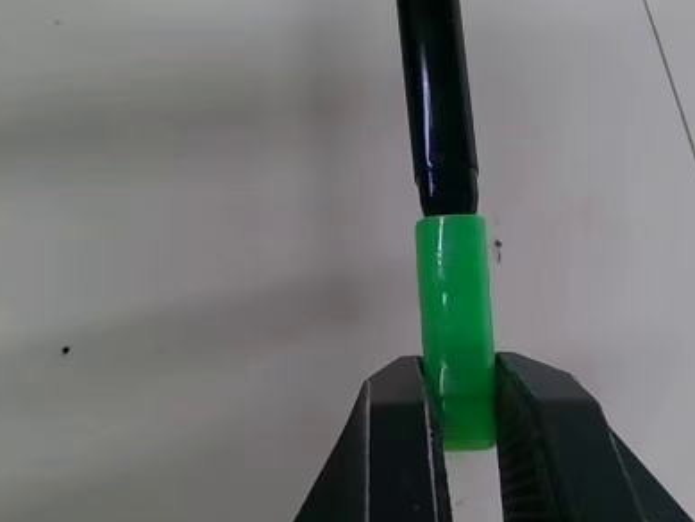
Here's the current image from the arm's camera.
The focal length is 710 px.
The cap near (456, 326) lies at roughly 3.8in from the camera.
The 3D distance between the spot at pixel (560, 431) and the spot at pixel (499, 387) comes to 0.8in.
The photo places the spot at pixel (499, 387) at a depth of 3.6in.
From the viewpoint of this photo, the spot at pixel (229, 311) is 6.7in away.
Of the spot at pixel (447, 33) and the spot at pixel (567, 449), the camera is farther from the spot at pixel (447, 33).
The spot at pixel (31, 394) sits 5.9in from the camera.
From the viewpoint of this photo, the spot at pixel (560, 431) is 2.8in away.
